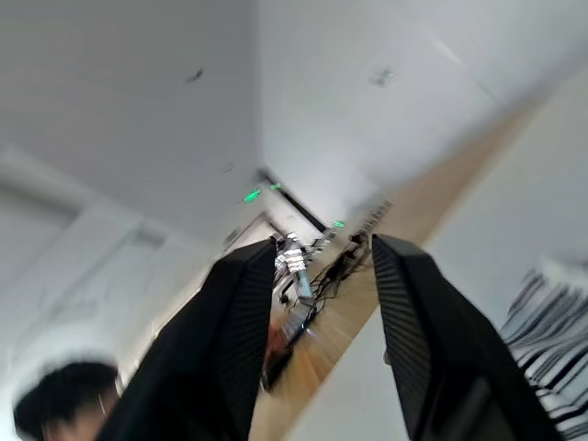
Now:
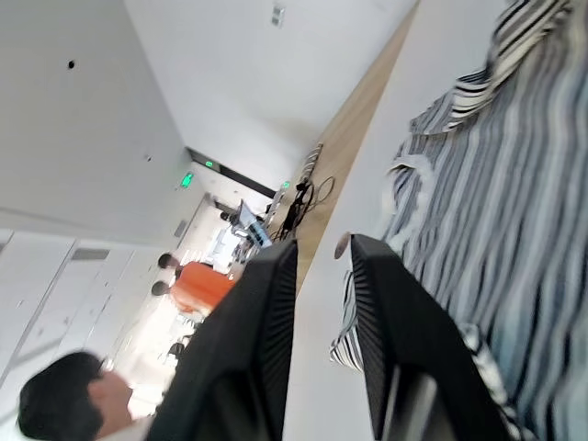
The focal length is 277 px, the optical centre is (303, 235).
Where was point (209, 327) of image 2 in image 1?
on the gripper
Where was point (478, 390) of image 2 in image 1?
on the gripper
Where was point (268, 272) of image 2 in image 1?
on the gripper
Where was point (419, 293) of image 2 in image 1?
on the gripper
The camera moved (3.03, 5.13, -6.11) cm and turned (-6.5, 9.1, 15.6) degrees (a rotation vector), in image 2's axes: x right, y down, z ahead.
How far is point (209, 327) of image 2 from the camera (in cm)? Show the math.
Match in image 1: it moves with the camera, so can't triangulate
Estimated depth: about 6.0 cm
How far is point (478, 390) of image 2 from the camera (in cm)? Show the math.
Match in image 1: it moves with the camera, so can't triangulate
Estimated depth: about 4.9 cm
